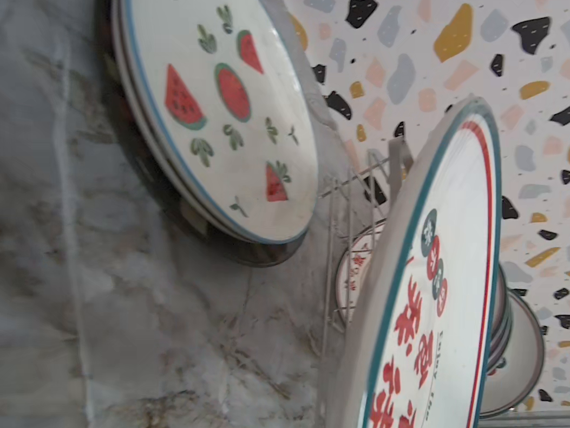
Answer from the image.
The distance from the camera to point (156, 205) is 24.8 cm.
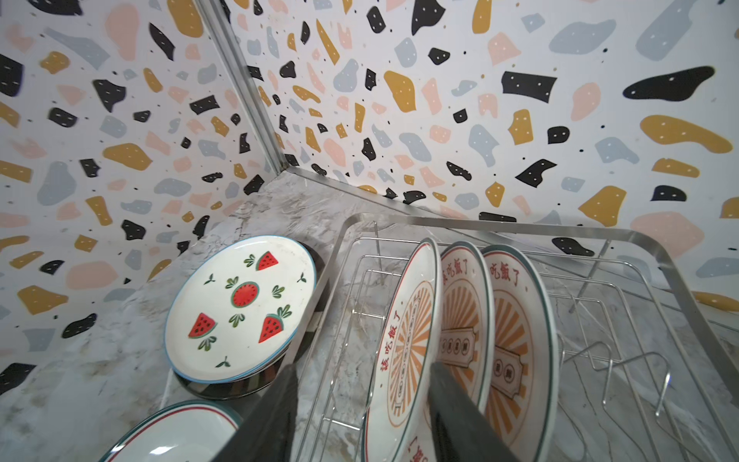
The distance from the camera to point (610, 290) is 32.2 cm.
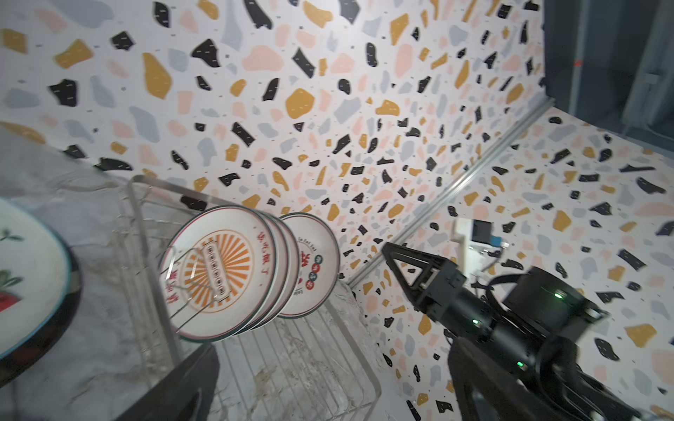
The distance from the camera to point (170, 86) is 41.3 cm.
